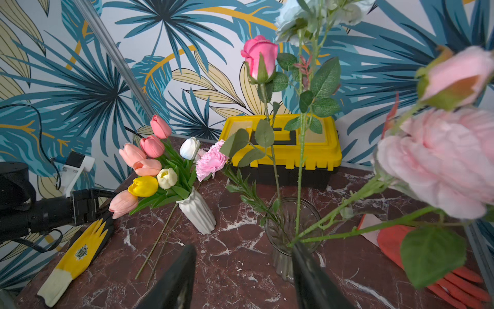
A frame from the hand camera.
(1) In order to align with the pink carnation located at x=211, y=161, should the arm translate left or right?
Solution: left
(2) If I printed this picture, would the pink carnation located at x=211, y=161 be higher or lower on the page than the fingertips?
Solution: higher
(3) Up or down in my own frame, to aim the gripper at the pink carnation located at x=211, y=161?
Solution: down
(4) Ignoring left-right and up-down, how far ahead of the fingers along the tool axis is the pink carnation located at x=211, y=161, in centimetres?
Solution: about 15.1 centimetres
